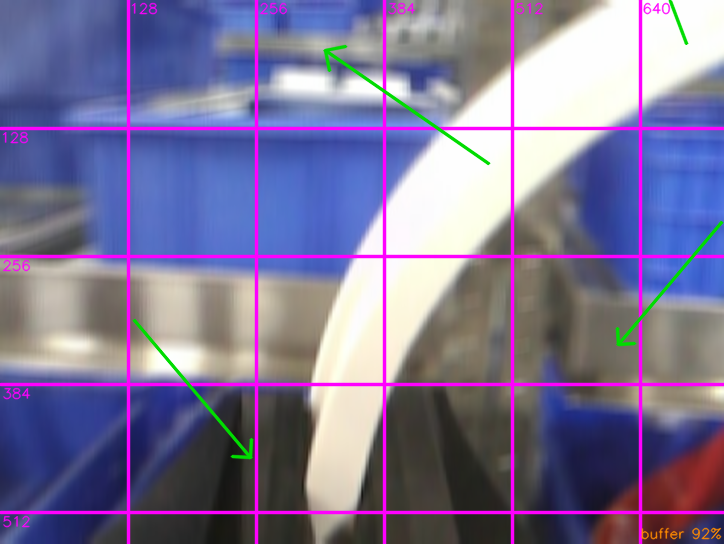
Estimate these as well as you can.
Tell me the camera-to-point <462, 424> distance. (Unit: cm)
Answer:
75.8
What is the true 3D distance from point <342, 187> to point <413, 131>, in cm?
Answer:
8.4
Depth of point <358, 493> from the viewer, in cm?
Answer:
9.5
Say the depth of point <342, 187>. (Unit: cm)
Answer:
69.4
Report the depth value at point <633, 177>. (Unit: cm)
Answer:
70.9
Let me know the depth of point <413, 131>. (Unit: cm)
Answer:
67.2
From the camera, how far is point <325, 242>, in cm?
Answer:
71.3
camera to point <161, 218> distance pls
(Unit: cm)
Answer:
72.8
